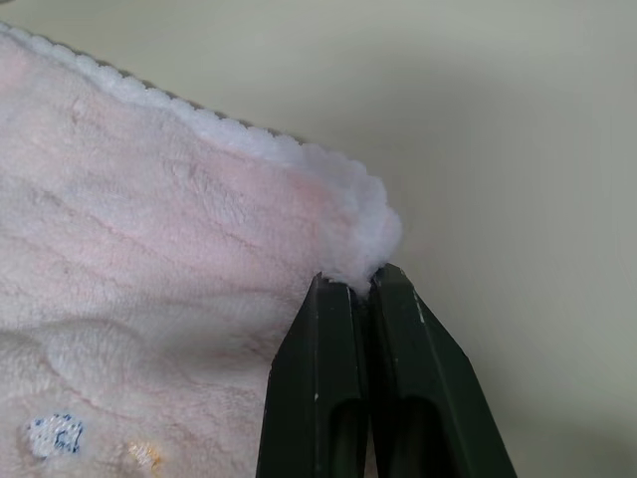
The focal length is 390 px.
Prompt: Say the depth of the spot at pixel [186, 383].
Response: About 8.8 centimeters.

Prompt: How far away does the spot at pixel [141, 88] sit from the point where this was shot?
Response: It's roughly 11.3 centimeters from the lens.

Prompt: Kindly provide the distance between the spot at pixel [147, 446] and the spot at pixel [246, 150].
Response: 7.4 centimeters

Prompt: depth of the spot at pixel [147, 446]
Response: Its depth is about 8.7 centimeters.

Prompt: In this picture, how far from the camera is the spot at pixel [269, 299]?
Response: About 9.3 centimeters from the camera.

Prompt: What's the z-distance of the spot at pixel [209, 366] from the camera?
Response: Roughly 8.9 centimeters from the viewpoint.

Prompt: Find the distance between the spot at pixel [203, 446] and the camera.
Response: The camera is 8.5 centimeters from the spot at pixel [203, 446].

